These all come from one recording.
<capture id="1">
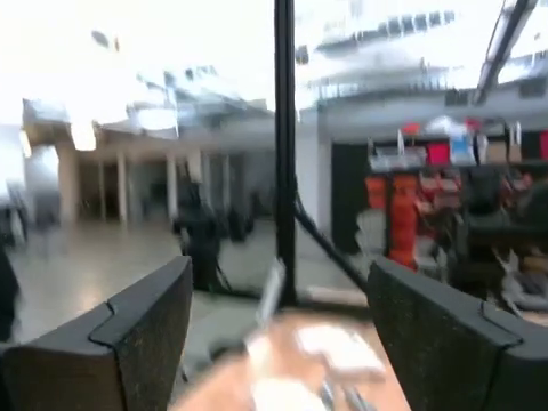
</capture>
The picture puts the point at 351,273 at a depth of 0.778 m.
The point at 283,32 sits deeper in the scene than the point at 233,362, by 0.208 m.
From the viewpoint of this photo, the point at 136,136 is 4.707 m away.
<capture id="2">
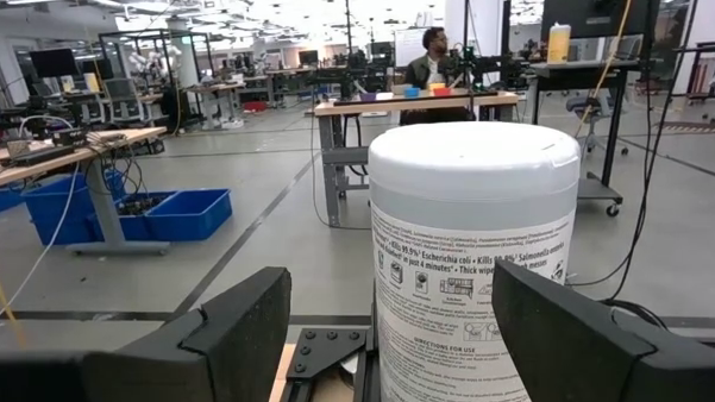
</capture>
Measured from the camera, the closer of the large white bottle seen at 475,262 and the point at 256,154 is the large white bottle seen at 475,262.
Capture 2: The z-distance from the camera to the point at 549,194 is 0.164 m.
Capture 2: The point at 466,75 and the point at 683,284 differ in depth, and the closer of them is the point at 683,284.
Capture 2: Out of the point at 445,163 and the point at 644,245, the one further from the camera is the point at 644,245.
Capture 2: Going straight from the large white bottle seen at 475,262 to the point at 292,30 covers 5.666 m.
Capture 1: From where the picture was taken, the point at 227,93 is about 4.655 m away.
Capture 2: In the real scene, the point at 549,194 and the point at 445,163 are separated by 0.046 m, point to point.
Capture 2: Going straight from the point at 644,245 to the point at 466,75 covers 1.343 m.
